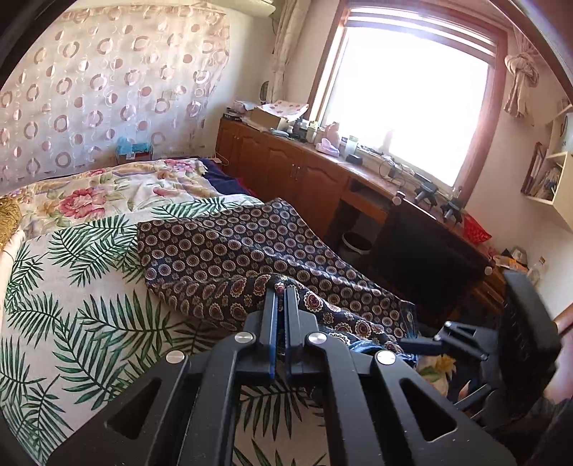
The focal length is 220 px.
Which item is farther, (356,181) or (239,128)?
(239,128)

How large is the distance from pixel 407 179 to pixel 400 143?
12.25 inches

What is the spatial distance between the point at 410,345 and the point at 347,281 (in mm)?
140

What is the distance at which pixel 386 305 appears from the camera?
0.275 meters

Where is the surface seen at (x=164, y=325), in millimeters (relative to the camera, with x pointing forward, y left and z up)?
(203, 126, -90)

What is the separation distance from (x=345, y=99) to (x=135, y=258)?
1.863 m

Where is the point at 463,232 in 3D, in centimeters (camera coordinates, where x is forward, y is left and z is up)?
(95.2, -103.4, 5.2)

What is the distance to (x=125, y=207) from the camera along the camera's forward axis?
2.390 ft

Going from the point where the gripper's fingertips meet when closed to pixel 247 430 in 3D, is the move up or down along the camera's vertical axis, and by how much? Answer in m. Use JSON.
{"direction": "down", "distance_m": 0.128}

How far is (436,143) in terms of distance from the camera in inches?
45.87

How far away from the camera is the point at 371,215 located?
117.5cm

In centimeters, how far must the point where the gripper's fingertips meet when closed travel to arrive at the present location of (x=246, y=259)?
15.2

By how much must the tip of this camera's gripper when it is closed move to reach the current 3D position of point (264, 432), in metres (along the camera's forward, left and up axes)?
(0.009, 0.015, -0.132)

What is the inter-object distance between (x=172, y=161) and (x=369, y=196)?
1.191m

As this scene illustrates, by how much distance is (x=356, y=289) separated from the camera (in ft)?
0.930

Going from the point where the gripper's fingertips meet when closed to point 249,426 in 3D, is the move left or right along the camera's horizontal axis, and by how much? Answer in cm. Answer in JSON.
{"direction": "left", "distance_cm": 2.8}

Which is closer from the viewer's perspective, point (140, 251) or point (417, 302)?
point (140, 251)

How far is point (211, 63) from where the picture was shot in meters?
1.417

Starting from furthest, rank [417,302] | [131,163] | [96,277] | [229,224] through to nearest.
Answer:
[131,163]
[417,302]
[229,224]
[96,277]

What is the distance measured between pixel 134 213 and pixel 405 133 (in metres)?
1.673

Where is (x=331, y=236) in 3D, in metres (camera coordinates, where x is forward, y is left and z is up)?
(1.460, -0.327, 0.039)

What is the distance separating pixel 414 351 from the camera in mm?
153

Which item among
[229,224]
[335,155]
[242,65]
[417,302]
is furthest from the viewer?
[242,65]

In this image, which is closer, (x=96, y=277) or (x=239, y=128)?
(x=96, y=277)

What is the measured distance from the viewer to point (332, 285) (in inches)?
11.09

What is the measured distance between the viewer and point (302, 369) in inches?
2.62

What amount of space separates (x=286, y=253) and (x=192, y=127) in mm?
1935
